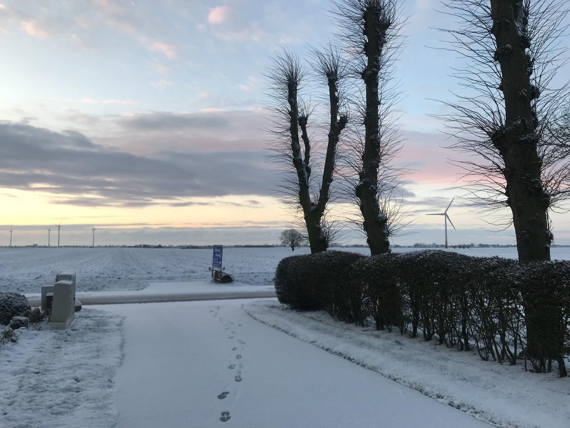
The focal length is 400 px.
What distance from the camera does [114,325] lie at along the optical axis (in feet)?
32.0

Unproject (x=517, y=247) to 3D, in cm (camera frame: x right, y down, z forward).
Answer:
(394, 57, 686)

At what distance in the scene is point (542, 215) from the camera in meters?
6.59

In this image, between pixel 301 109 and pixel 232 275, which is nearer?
pixel 301 109

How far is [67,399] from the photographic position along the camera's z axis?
190 inches

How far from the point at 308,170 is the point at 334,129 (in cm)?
178

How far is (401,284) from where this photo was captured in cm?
735

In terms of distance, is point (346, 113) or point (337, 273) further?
point (346, 113)

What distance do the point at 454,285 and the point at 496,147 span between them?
9.20 ft

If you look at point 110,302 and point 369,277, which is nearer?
point 369,277

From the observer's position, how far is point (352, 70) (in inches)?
499

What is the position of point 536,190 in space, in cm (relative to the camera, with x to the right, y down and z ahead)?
(408, -38, 655)

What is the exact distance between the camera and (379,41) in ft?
38.7

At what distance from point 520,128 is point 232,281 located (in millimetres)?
18530

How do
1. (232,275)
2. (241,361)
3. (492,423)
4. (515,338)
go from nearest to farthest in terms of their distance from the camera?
(492,423) → (515,338) → (241,361) → (232,275)

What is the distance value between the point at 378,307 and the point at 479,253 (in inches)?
2322

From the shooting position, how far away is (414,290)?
278 inches

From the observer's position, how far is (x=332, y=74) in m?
14.8

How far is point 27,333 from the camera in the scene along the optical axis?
7.96 metres

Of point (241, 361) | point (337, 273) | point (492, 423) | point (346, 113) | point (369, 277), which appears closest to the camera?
point (492, 423)

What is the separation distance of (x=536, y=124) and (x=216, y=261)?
19829mm

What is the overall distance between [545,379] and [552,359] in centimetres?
34

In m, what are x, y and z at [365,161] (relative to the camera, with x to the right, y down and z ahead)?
(2.28, -1.49, 11.48)
